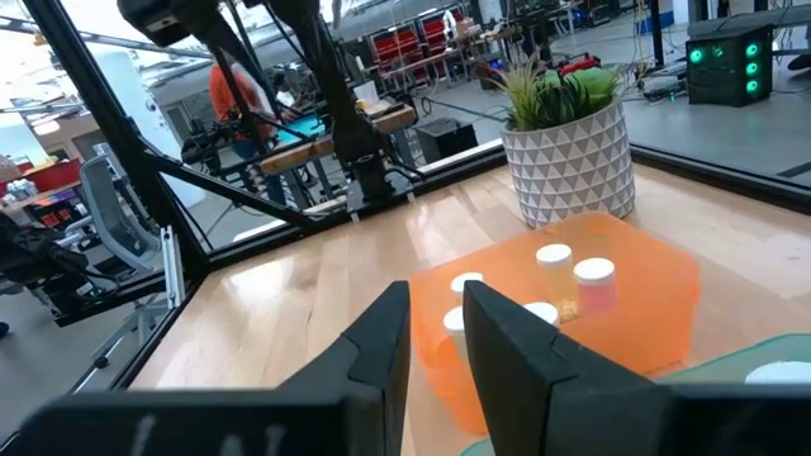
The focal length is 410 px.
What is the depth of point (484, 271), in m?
0.358
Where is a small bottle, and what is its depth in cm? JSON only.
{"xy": [596, 276], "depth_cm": 28.2}
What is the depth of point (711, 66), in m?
2.990
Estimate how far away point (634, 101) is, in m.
3.816
